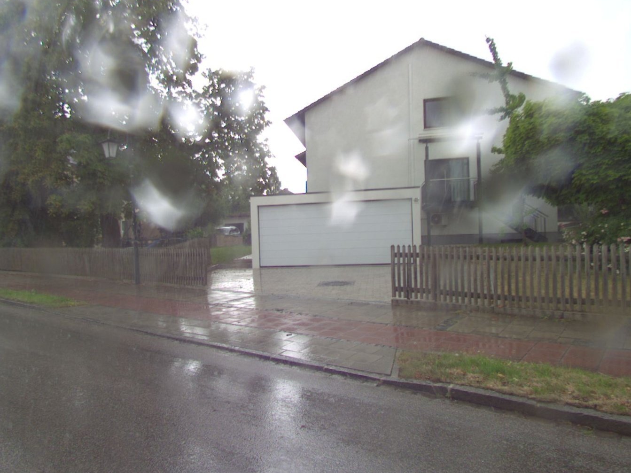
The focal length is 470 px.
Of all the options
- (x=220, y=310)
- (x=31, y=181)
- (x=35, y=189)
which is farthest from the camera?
(x=35, y=189)

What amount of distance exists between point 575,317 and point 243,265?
12.2 metres

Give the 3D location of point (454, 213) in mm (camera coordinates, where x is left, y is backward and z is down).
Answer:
(-6289, -22167, -1001)

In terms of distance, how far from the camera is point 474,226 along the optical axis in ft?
72.3

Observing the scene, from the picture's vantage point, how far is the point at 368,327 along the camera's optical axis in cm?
1667

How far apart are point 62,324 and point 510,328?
7908 mm

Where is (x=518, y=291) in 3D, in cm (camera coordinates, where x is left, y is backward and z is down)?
(-378, -923, 101)

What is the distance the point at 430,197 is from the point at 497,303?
1269cm

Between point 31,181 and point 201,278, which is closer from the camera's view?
point 201,278

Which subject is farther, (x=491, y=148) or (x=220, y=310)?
(x=491, y=148)

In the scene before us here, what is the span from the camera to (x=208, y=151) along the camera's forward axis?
18796mm

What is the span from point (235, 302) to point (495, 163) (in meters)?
16.0

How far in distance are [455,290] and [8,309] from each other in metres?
9.89

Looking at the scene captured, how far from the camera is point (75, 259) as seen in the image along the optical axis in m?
16.0

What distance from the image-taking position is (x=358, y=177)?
2266 cm

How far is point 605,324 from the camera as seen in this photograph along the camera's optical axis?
7.17 metres

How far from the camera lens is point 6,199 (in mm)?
19385

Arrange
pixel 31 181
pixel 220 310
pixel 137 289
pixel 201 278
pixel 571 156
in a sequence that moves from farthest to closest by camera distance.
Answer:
pixel 31 181, pixel 137 289, pixel 201 278, pixel 571 156, pixel 220 310

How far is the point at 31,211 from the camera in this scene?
67.1ft

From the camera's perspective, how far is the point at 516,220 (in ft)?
66.1

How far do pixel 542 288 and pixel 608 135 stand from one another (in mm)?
3371

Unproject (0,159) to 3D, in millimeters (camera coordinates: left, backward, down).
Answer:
(13464, -18926, -3211)

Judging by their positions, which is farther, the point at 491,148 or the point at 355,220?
the point at 491,148
